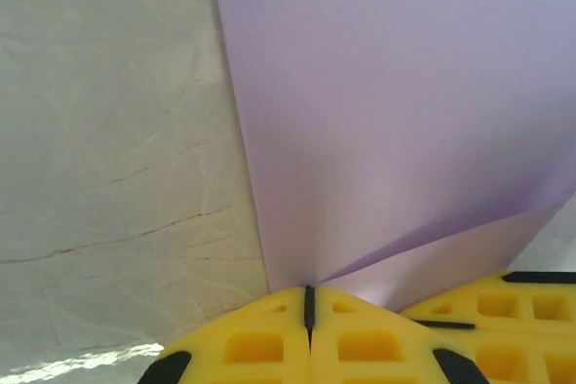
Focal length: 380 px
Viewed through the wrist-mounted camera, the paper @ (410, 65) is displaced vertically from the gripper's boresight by 5.6cm up.
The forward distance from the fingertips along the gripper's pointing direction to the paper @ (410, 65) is 1.1cm.
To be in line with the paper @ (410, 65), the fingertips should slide 2.0cm right.
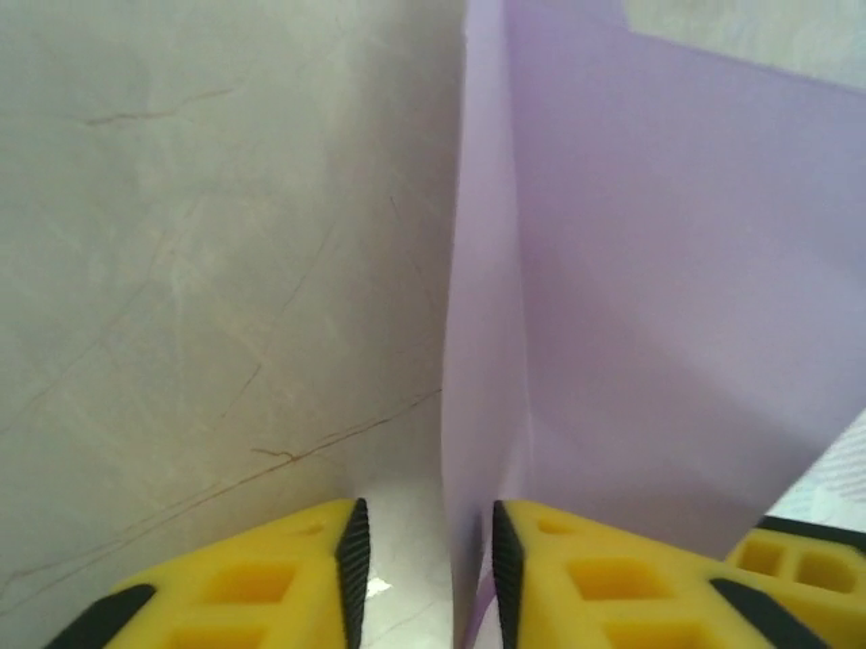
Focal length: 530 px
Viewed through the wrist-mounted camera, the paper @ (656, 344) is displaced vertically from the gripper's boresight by 1.7cm up.
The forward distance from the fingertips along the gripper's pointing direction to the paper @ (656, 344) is 3.6cm.
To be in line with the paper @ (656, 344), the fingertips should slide 5.1cm right.
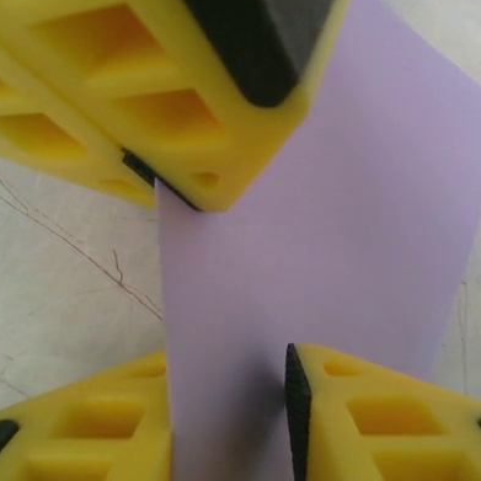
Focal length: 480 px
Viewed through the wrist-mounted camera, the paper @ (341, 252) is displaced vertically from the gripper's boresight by 0.5cm up.
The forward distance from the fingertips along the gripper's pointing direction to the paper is 3.3cm.
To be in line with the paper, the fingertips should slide 2.4cm right.
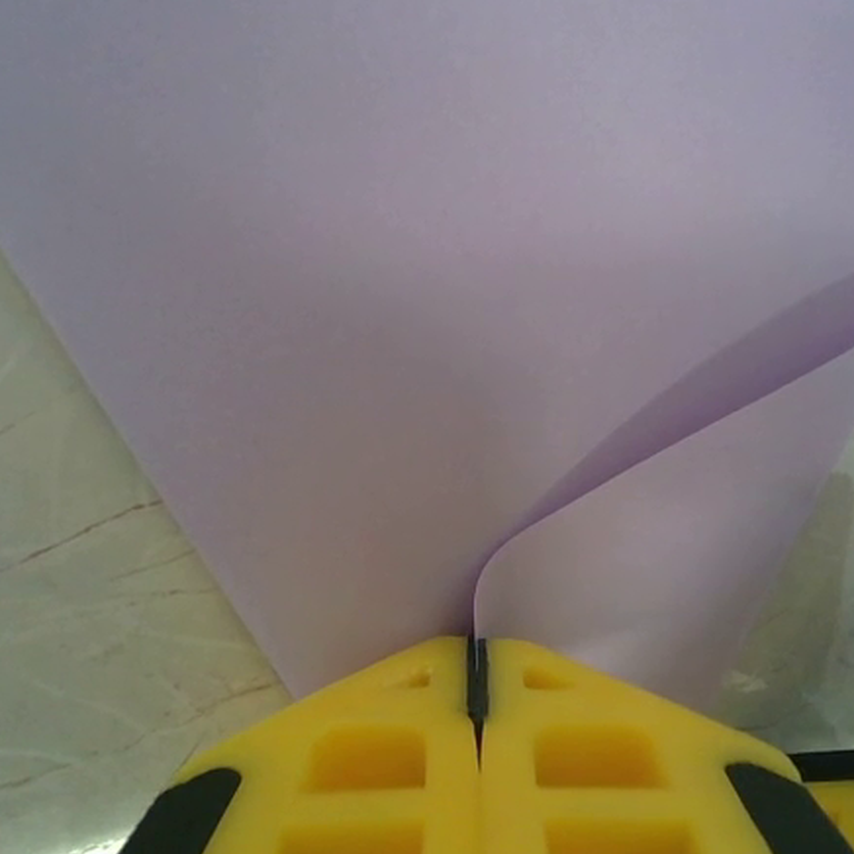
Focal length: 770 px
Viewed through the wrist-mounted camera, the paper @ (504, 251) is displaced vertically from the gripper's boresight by 5.0cm up.
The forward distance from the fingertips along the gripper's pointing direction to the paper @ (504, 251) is 1.1cm.
